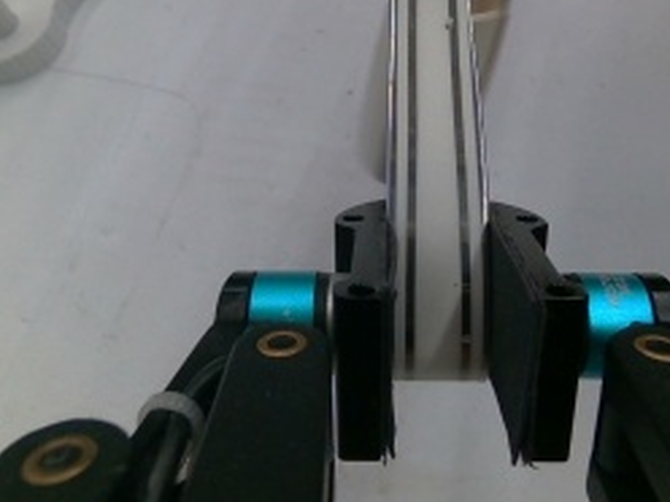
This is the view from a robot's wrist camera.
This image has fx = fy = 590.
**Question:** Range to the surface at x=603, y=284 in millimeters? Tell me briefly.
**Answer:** Looks like 75 millimetres.

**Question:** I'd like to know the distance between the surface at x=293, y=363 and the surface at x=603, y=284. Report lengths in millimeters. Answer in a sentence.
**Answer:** My estimate is 42 millimetres.

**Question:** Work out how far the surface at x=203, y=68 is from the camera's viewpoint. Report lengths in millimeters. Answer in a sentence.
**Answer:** It's 306 millimetres away.

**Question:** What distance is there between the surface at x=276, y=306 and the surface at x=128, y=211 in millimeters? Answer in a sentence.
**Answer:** The distance is about 216 millimetres.

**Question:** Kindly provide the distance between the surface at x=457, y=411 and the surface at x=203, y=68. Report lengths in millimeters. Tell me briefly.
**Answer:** Around 211 millimetres, point to point.

